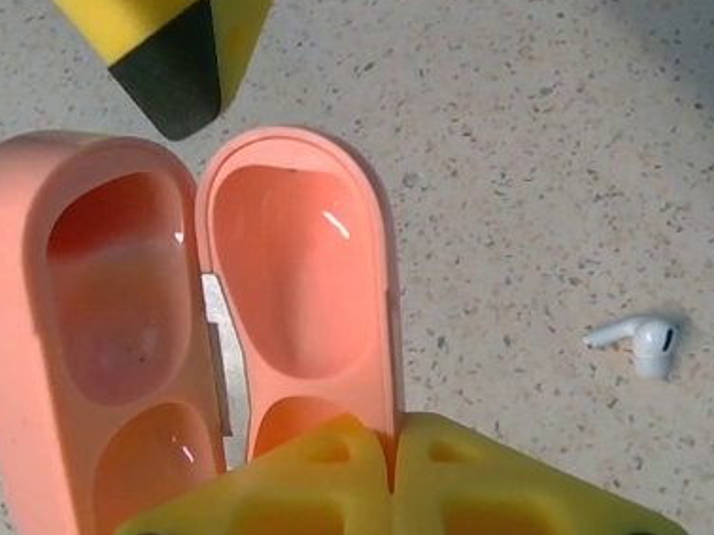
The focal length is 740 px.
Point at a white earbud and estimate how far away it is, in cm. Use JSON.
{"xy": [654, 333], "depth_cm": 26.4}
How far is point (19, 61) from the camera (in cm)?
42.5
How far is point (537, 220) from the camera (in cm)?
30.6
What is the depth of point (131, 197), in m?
0.09
